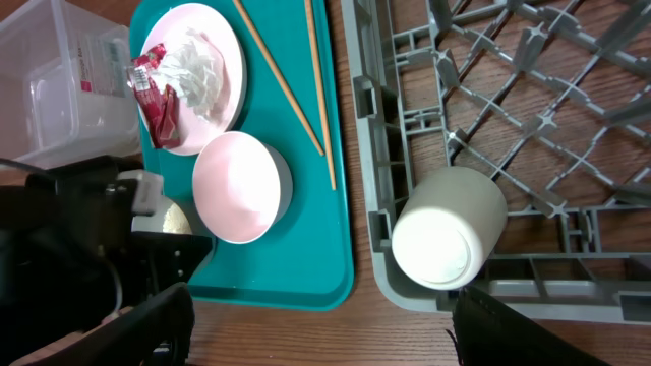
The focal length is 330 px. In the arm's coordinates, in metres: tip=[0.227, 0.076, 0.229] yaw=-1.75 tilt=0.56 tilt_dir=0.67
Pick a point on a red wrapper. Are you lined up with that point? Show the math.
Red wrapper: at (159, 102)
Where the gripper would land: (407, 224)
Error right in the picture ≈ -0.340 m
Error up in the picture ≈ 0.113 m
Picture right, in the arm's axes = (cos(yaw), sin(yaw)) = (cos(-1.75), sin(-1.75)) = (-0.178, -0.984)
Picture up, in the arm's axes = (-sin(yaw), cos(yaw)) = (0.984, -0.178)
Move = error right × picture right + error up × picture up = -0.340 × (-0.178, -0.984) + 0.113 × (0.984, -0.178) = (0.172, 0.314) m
Goal = tip + move = (0.227, 0.076) + (0.172, 0.314) = (0.399, 0.390) m
Length of the move = √(0.172² + 0.314²) = 0.358 m
Lined up (within 0.02 m)? 0.358 ≥ 0.02, so no
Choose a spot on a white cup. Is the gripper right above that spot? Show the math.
White cup: at (451, 223)
Where the gripper would land: (407, 224)
Error right in the picture ≈ 0.026 m
Error up in the picture ≈ 0.004 m
Picture right, in the arm's axes = (cos(yaw), sin(yaw)) = (cos(-1.75), sin(-1.75)) = (-0.178, -0.984)
Picture up, in the arm's axes = (-sin(yaw), cos(yaw)) = (0.984, -0.178)
Move = error right × picture right + error up × picture up = 0.026 × (-0.178, -0.984) + 0.004 × (0.984, -0.178) = (-0.001, -0.026) m
Goal = tip + move = (0.227, 0.076) + (-0.001, -0.026) = (0.226, 0.050) m
Length of the move = √((-0.001)² + (-0.026)²) = 0.026 m
Lined up (within 0.02 m)? 0.026 ≥ 0.02, so no
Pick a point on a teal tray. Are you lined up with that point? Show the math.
Teal tray: at (288, 270)
Where the gripper would land: (407, 224)
Error right in the picture ≈ -0.156 m
Error up in the picture ≈ -0.090 m
Picture right, in the arm's axes = (cos(yaw), sin(yaw)) = (cos(-1.75), sin(-1.75)) = (-0.178, -0.984)
Picture up, in the arm's axes = (-sin(yaw), cos(yaw)) = (0.984, -0.178)
Move = error right × picture right + error up × picture up = -0.156 × (-0.178, -0.984) + (-0.090) × (0.984, -0.178) = (-0.061, 0.170) m
Goal = tip + move = (0.227, 0.076) + (-0.061, 0.170) = (0.166, 0.246) m
Length of the move = √((-0.061)² + 0.170²) = 0.181 m
Lined up (within 0.02 m)? 0.181 ≥ 0.02, so no
